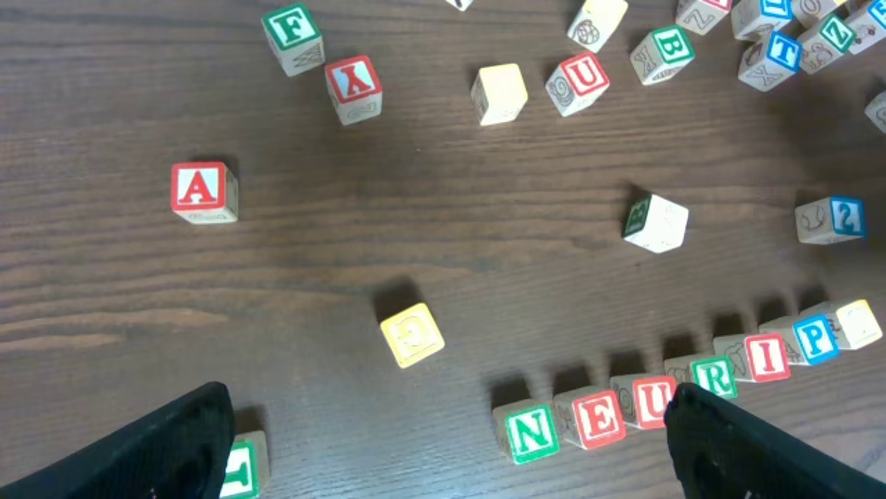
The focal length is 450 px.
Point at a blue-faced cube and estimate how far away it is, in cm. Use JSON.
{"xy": [770, 60], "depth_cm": 36.2}
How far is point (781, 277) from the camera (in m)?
0.357
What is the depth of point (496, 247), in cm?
32.3
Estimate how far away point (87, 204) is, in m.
0.283
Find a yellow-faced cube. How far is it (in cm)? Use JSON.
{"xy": [413, 337], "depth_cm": 27.1}
